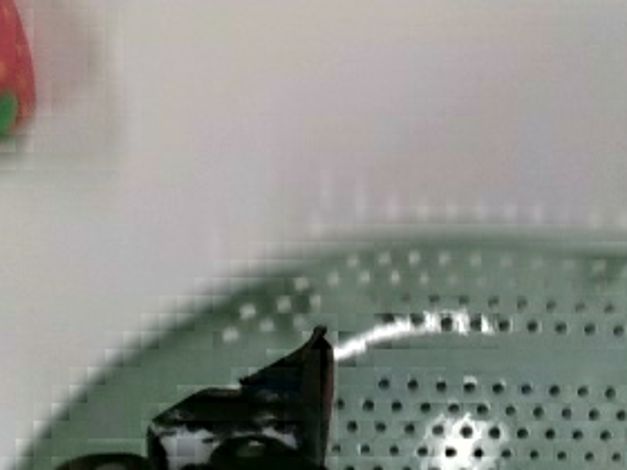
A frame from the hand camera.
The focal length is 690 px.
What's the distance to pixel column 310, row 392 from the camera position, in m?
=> around 0.128 m
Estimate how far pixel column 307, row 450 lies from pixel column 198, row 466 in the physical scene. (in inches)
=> around 0.7 in
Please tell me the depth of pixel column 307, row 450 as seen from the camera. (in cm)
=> around 11.6 cm
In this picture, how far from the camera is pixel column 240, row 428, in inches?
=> around 4.5 in
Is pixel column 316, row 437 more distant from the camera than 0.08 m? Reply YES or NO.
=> YES
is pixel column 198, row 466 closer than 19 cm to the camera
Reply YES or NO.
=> YES
